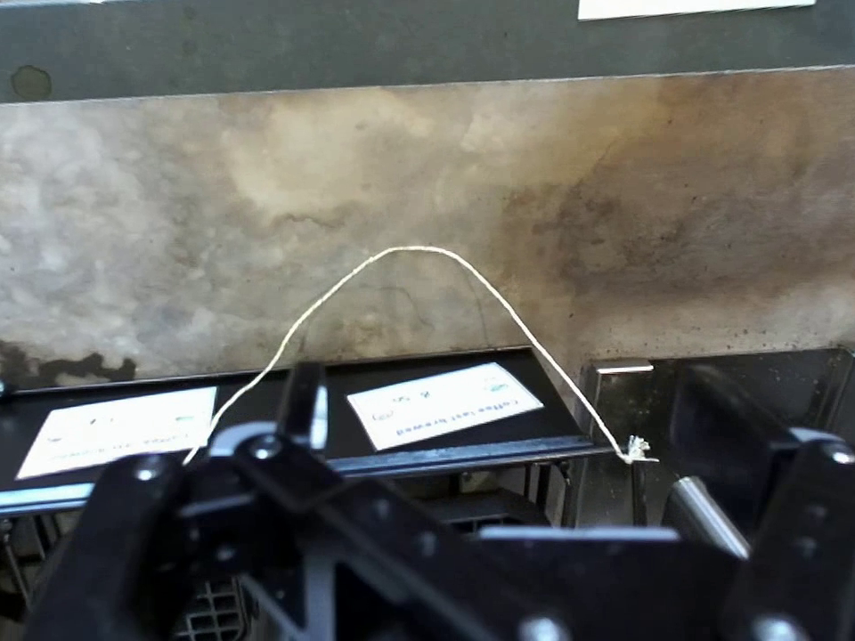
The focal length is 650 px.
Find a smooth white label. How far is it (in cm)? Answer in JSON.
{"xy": [415, 410], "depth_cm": 35.6}
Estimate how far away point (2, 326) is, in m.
0.375
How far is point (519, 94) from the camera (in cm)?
34.5
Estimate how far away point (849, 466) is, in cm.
11.0
